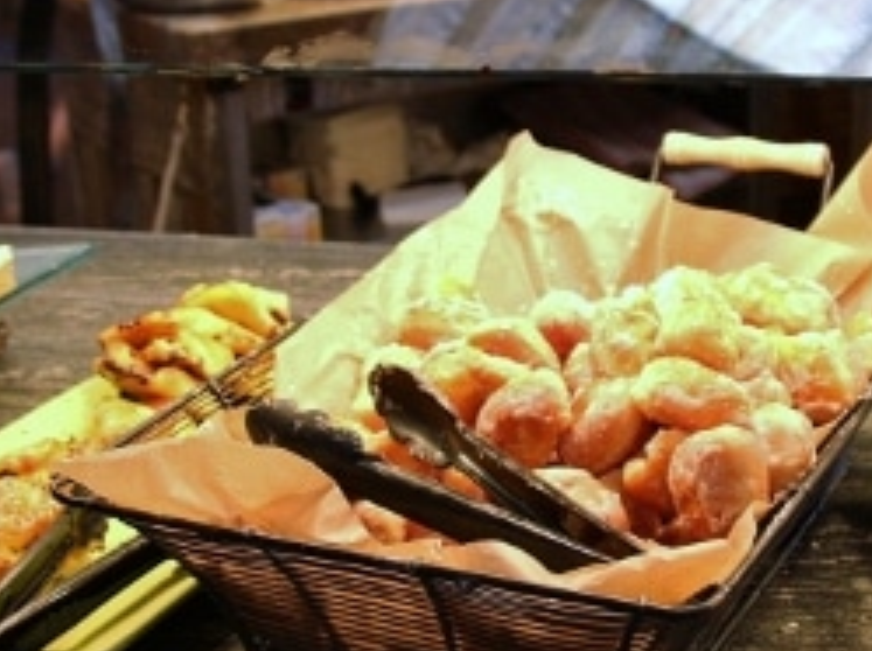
Straight-line distance, point 155,358 to the wicker basket at 499,624: 360mm.
Point 253,481 lies at a distance from the parchment paper liner at 513,271 of about 287mm.
The black handled tongs at 407,488 and the parchment paper liner differ in depth, and the closer of them is the black handled tongs.
The z-distance from the camera to the wicker basket is 771mm.
Point 597,197 lies at a distance from the black handled tongs at 407,488 of about 318mm.
Measured from the camera, point 586,418 is 874mm away.
Between point 253,481 and point 597,197, the one more in the foreground is point 253,481.
